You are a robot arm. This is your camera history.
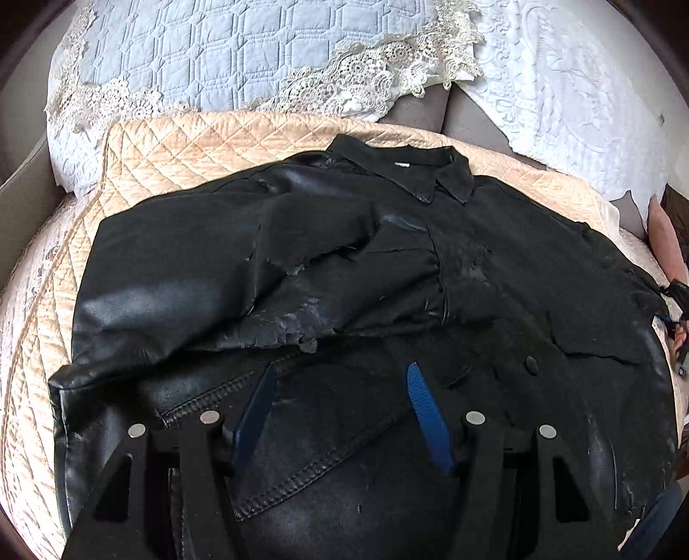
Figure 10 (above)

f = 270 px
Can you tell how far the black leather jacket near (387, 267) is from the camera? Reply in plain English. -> I'd estimate 16.3 centimeters.
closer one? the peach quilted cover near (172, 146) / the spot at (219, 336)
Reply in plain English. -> the spot at (219, 336)
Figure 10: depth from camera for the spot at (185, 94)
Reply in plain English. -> Approximately 23.0 centimeters.
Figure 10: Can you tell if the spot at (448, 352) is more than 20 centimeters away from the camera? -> no
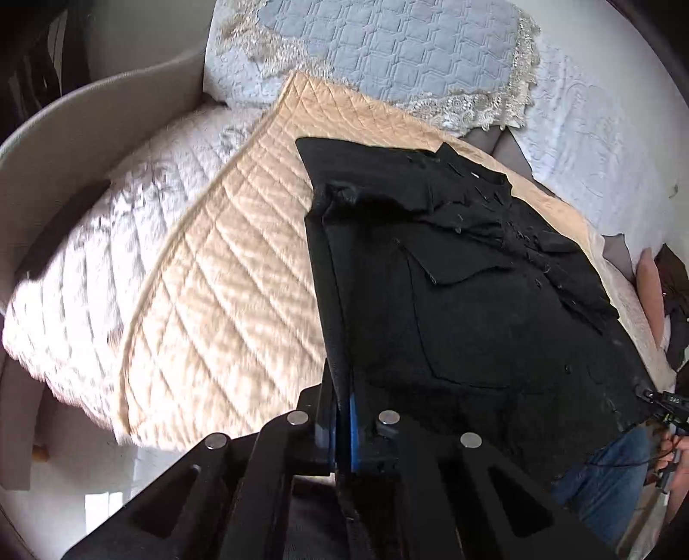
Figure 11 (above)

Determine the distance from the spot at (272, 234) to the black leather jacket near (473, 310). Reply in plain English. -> Estimated: 18.3 centimeters.
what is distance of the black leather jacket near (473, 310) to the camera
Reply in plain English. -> 20.6 centimeters from the camera.
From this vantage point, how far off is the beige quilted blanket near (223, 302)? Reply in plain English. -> Approximately 17.1 centimeters.
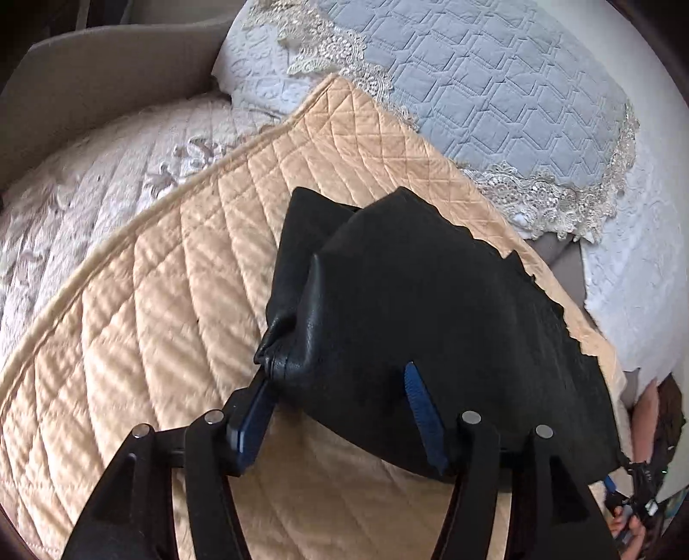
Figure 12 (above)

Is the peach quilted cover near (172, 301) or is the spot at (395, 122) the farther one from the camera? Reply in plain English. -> The spot at (395, 122) is further away.
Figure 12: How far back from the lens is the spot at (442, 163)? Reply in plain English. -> 29.1 centimeters from the camera.
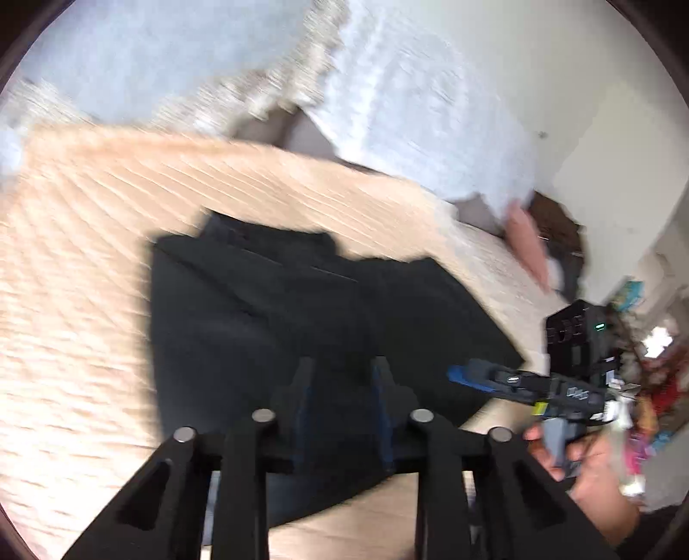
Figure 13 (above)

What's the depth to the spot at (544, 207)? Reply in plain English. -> About 116.3 centimeters from the camera.
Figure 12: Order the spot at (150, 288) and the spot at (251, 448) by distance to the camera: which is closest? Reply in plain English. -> That would be the spot at (251, 448).
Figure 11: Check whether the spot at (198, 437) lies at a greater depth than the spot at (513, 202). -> no
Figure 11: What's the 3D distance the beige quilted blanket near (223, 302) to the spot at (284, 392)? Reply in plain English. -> Somewhere around 7.4 centimeters.
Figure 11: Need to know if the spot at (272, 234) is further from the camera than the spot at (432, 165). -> no
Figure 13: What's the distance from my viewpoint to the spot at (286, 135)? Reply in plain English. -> I'd estimate 48.4 centimeters.
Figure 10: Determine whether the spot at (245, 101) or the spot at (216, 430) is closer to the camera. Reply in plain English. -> The spot at (216, 430) is closer.
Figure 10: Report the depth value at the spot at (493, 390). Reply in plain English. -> Around 13.2 centimeters.
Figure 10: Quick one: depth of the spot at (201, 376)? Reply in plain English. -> 11.5 centimeters.
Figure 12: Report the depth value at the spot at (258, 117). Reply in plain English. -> I'd estimate 28.4 centimeters.
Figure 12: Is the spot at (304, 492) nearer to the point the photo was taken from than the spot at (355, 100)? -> yes
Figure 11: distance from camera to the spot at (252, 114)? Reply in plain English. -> 39.8 centimeters or so.
